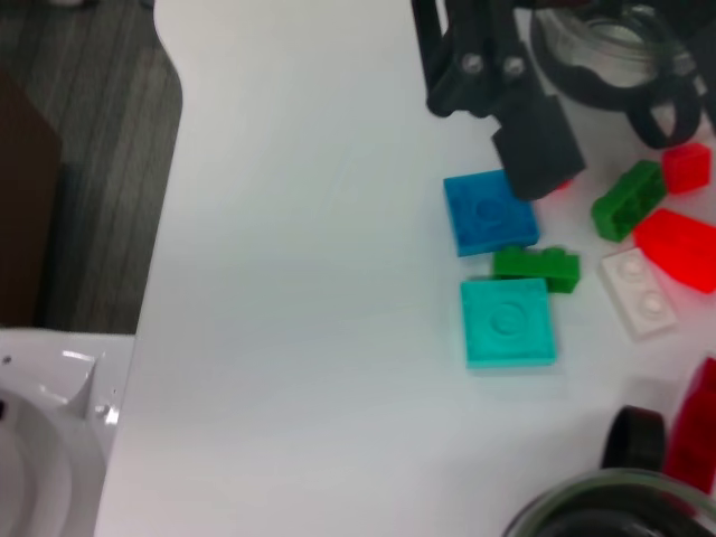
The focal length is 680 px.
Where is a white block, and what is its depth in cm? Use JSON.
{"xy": [638, 294], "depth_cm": 25.5}
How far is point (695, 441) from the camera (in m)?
0.230
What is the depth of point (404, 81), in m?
0.308
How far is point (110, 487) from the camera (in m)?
0.247
